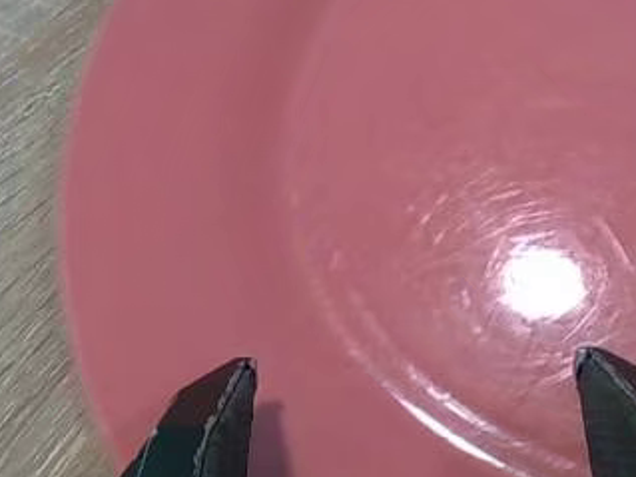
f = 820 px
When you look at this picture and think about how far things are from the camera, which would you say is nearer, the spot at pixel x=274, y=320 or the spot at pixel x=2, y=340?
The spot at pixel x=274, y=320
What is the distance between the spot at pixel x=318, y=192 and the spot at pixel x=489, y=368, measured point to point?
4.3 cm
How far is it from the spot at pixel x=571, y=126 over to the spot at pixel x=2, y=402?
10.5 cm
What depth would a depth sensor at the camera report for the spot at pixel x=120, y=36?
15.1 cm
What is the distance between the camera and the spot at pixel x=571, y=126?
13.3 cm
